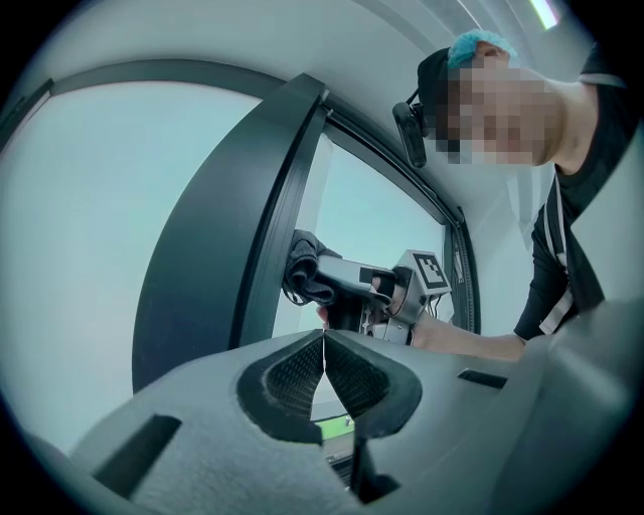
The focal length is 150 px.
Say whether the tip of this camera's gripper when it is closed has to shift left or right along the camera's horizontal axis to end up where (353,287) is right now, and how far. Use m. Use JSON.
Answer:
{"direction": "right", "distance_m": 0.029}

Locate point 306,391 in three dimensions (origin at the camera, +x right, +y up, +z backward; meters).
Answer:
(-0.009, -0.088, -0.079)

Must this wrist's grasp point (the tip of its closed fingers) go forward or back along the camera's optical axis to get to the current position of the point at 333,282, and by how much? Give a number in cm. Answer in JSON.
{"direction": "forward", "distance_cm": 5.9}

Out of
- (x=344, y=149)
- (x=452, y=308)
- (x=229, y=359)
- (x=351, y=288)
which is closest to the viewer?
(x=229, y=359)

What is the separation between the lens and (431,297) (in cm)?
16.0

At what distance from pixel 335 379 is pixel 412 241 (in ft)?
1.86

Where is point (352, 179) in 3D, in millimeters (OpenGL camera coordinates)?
(97, 233, -423)

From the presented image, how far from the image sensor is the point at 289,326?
12.07 inches

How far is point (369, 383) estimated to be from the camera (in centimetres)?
6.1

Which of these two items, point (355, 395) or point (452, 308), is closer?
point (355, 395)

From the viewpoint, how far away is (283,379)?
0.06 meters

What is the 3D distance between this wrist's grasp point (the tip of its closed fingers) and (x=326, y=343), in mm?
15

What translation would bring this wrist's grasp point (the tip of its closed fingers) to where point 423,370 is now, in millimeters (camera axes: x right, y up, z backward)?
(38, 3, 60)

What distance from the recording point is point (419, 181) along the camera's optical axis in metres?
0.46

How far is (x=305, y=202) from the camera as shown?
0.34 m

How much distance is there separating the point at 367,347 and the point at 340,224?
0.34 metres

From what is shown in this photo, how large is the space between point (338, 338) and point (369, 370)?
0.03 m

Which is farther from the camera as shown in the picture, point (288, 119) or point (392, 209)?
point (392, 209)

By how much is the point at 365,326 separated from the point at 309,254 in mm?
117

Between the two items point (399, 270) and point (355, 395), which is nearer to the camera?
point (355, 395)

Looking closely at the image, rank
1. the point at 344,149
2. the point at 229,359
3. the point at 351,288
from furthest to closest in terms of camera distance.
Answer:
the point at 344,149 → the point at 351,288 → the point at 229,359

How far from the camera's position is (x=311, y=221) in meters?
0.35

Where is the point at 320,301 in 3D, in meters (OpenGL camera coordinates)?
(0.000, -0.051, -0.169)

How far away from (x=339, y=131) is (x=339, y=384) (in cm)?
52.8

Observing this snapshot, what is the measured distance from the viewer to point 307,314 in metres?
0.33

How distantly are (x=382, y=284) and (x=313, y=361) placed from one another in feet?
0.40

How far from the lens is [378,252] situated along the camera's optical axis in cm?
44.0
